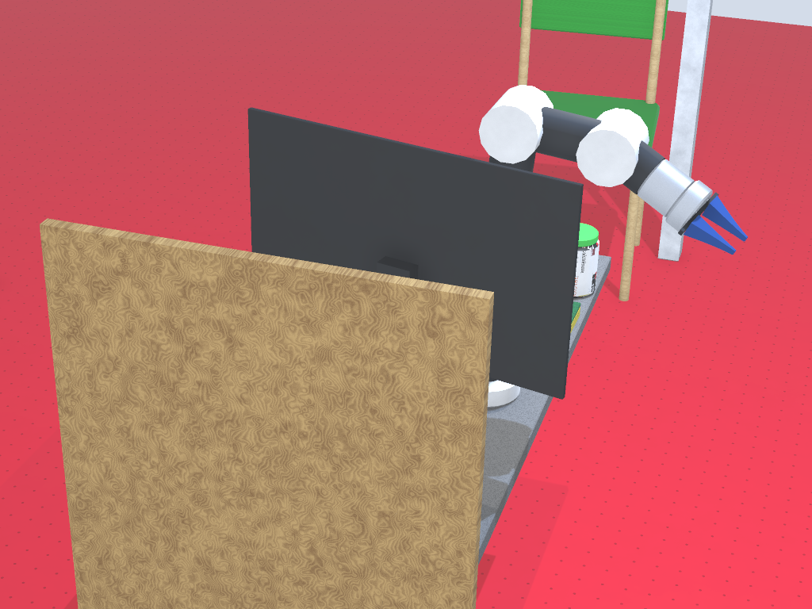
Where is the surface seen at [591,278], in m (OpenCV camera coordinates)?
(0.334, -0.047, 2.645)

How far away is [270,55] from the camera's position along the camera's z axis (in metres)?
6.047

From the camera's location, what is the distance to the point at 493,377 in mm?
2143

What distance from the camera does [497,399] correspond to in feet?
7.571

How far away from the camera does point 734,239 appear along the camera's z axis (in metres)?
4.563

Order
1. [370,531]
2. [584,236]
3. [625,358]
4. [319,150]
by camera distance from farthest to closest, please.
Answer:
[625,358] > [584,236] > [319,150] > [370,531]

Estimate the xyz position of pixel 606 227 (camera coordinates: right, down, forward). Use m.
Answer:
(0.631, -0.244, 4.619)

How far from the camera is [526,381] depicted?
211.6 centimetres

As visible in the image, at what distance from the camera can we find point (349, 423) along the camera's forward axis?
188.6 cm

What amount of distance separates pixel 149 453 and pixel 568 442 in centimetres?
167.9

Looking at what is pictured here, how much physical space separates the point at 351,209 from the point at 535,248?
0.974 feet

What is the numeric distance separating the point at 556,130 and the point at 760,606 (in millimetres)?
1331

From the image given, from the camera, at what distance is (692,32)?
4.087 metres

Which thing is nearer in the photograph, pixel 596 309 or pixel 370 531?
pixel 370 531

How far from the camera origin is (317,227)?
7.202ft

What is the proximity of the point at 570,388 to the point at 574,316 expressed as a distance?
3.977 feet

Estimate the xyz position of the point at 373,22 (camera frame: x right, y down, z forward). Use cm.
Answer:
(-14.6, -125.0, 649.5)

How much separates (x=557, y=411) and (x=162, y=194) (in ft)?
5.691

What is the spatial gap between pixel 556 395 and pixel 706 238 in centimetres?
31.1

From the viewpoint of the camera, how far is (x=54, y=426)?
352.0 cm

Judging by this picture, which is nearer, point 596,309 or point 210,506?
point 210,506

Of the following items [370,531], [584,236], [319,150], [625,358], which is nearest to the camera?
[370,531]
